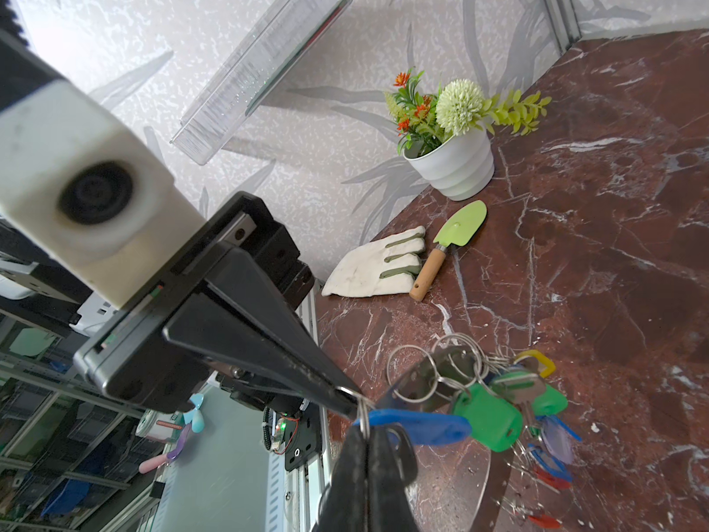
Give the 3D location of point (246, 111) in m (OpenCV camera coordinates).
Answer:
(-0.174, -0.233, 0.490)

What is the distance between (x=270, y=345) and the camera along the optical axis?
12.0 centimetres

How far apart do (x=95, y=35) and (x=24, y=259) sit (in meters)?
0.516

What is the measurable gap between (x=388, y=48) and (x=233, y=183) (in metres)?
0.401

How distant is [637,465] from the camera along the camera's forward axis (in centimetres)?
21.3

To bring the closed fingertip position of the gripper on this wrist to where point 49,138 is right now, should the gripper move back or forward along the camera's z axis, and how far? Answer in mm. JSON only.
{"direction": "back", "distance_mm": 25}

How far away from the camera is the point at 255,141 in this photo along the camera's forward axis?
0.614 metres

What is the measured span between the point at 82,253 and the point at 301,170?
1.986ft

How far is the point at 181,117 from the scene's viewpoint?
0.572 metres

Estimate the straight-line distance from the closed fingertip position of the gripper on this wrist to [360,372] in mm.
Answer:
389

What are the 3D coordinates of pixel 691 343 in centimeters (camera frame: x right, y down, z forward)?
(26.6, 5.7, 22.8)

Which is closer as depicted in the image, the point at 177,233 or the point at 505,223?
the point at 177,233

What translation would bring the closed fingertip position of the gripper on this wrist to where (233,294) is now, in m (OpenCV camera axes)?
(-0.052, -0.040, 0.032)

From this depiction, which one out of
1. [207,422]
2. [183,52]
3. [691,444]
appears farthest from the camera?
[207,422]

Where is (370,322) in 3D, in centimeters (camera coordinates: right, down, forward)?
(2.9, 9.2, 51.7)

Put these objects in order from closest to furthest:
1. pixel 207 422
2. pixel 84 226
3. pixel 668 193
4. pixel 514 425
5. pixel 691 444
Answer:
1. pixel 84 226
2. pixel 514 425
3. pixel 691 444
4. pixel 668 193
5. pixel 207 422

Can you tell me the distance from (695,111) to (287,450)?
26.13 inches

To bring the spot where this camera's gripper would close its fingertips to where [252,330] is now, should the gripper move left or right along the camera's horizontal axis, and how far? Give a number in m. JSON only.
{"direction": "left", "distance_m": 0.043}

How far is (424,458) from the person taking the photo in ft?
1.065

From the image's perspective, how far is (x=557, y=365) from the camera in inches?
11.16

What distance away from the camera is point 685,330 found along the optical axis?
0.770 feet

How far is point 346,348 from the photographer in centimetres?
52.4

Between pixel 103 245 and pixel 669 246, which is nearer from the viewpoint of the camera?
pixel 103 245

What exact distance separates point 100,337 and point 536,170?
0.516 m

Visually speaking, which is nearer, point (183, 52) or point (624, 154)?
point (624, 154)

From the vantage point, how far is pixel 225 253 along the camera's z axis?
0.442ft

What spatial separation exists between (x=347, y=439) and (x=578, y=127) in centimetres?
53.4
